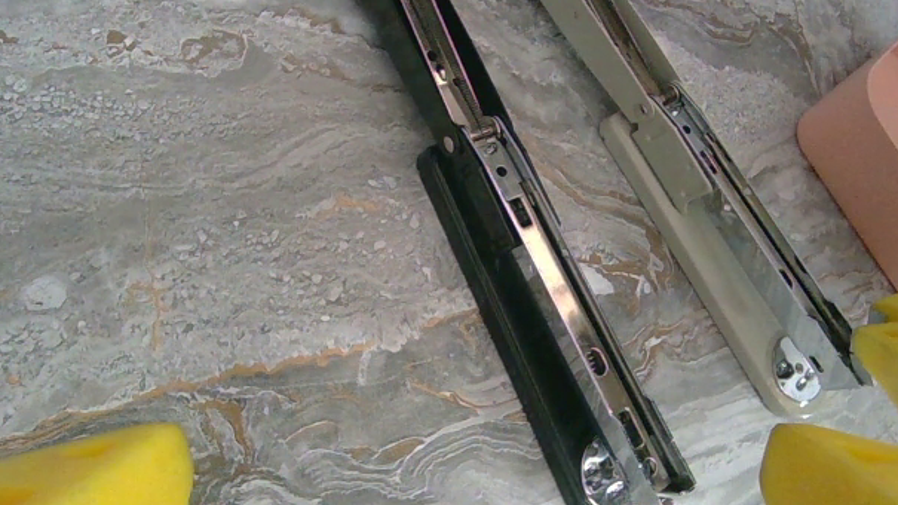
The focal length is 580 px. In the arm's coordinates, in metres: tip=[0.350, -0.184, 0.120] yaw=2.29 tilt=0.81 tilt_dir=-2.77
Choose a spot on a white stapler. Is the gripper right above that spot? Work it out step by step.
White stapler: at (683, 165)
Going straight down, the gripper lands at: (365, 438)
Gap right in the image ≈ 0.115 m
Gap up in the image ≈ 0.101 m
Image right, in the arm's axes = (cos(yaw), sin(yaw)) = (cos(2.29), sin(2.29)) = (-0.659, 0.752)
Image up, in the arm's axes = (-sin(yaw), cos(yaw)) = (-0.752, -0.659)
Move = gap right × image right + gap up × image up = 0.115 × (-0.659, 0.752) + 0.101 × (-0.752, -0.659) = (-0.152, 0.020) m
New position = tip + move = (0.350, -0.184) + (-0.152, 0.020) = (0.198, -0.164) m
Distance to move = √((-0.152)² + 0.020²) = 0.153 m
Lined up (within 0.02 m)? 0.153 ≥ 0.02, so no
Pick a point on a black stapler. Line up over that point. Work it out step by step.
Black stapler: at (535, 284)
Going straight down, the gripper lands at: (365, 438)
Gap right in the image ≈ 0.049 m
Gap up in the image ≈ 0.049 m
Image right, in the arm's axes = (cos(yaw), sin(yaw)) = (cos(2.29), sin(2.29)) = (-0.659, 0.752)
Image up, in the arm's axes = (-sin(yaw), cos(yaw)) = (-0.752, -0.659)
Move = gap right × image right + gap up × image up = 0.049 × (-0.659, 0.752) + 0.049 × (-0.752, -0.659) = (-0.069, 0.005) m
New position = tip + move = (0.350, -0.184) + (-0.069, 0.005) = (0.281, -0.179) m
Distance to move = √((-0.069)² + 0.005²) = 0.069 m
Already lined up (within 0.02 m)? 0.069 ≥ 0.02, so no
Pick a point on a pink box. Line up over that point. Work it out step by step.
Pink box: at (876, 149)
Going straight down, the gripper lands at: (365, 438)
Gap right in the image ≈ 0.214 m
Gap up in the image ≈ 0.120 m
Image right, in the arm's axes = (cos(yaw), sin(yaw)) = (cos(2.29), sin(2.29)) = (-0.659, 0.752)
Image up, in the arm's axes = (-sin(yaw), cos(yaw)) = (-0.752, -0.659)
Move = gap right × image right + gap up × image up = 0.214 × (-0.659, 0.752) + 0.120 × (-0.752, -0.659) = (-0.231, 0.082) m
New position = tip + move = (0.350, -0.184) + (-0.231, 0.082) = (0.119, -0.102) m
Distance to move = √((-0.231)² + 0.082²) = 0.245 m
Already lined up (within 0.02 m)? 0.245 ≥ 0.02, so no
